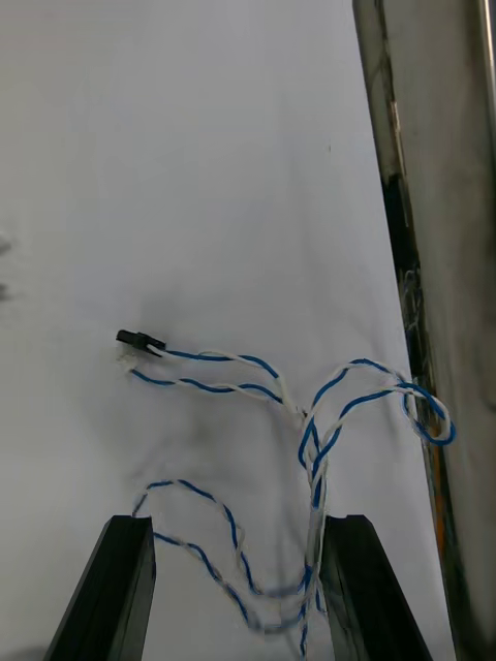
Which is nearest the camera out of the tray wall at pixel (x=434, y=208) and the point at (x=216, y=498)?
tray wall at pixel (x=434, y=208)
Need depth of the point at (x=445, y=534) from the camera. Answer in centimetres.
12.7
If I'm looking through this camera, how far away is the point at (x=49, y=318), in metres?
0.119
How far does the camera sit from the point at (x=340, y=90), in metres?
0.105
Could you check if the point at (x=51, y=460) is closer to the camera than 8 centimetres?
no
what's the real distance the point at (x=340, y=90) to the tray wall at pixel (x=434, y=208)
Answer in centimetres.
4.0
